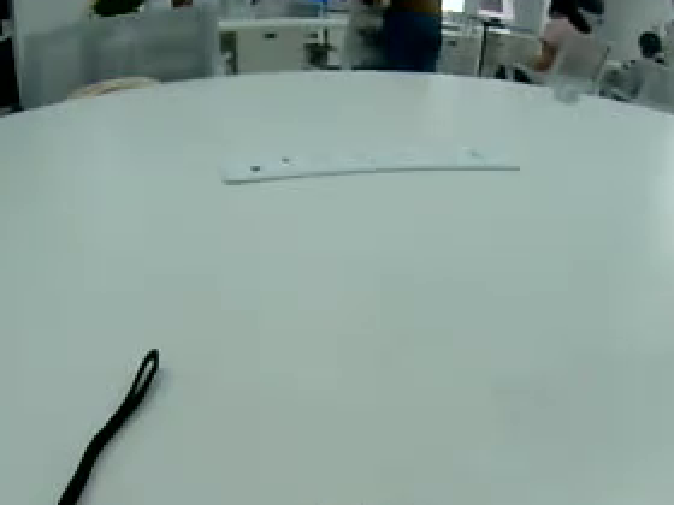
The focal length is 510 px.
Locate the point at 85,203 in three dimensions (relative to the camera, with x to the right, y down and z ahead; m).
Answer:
(-0.216, -0.051, 0.407)

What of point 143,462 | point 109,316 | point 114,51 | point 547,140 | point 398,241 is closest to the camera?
point 143,462

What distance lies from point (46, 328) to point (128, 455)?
11.4 centimetres

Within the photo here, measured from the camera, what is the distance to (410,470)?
18.1cm

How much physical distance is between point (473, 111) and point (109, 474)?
0.726m

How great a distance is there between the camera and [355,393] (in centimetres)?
21.9

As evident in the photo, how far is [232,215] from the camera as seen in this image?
0.378 m

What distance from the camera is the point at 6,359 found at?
22.9 centimetres

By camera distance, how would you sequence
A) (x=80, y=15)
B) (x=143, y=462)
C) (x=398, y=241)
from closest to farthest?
(x=143, y=462) → (x=398, y=241) → (x=80, y=15)

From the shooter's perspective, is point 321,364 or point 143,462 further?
point 321,364

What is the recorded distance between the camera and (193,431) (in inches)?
7.67

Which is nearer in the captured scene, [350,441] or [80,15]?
[350,441]

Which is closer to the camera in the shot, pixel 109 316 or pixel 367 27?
pixel 109 316

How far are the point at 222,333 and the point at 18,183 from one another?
14.73 inches

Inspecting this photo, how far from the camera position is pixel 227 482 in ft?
0.570

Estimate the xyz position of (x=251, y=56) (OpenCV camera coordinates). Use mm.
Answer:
(-515, -1227, 2968)

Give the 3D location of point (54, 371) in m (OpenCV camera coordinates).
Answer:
(-0.142, 0.053, 0.222)

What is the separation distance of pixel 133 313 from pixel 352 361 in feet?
0.410

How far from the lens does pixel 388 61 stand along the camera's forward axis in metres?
2.918

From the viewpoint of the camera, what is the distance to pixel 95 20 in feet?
3.263

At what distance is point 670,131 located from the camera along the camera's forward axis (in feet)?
3.236

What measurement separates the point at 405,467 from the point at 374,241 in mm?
187

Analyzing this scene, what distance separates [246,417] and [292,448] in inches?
1.01
